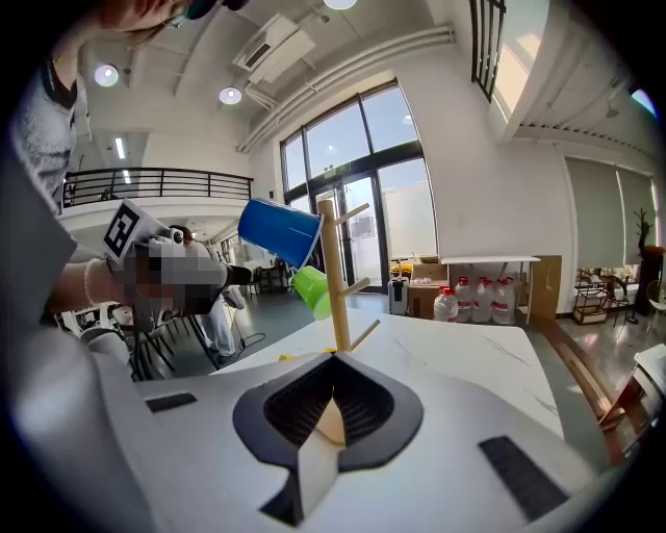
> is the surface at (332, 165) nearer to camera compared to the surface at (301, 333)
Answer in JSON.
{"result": false}
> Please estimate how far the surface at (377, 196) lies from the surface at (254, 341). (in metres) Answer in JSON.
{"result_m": 3.11}
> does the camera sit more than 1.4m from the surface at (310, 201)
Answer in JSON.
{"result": true}
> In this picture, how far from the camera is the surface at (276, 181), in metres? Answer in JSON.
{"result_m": 3.74}
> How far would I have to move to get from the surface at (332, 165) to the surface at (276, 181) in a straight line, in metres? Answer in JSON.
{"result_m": 1.65}
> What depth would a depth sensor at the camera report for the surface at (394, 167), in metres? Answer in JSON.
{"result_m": 2.48}
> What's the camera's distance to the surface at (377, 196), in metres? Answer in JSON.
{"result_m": 2.72}
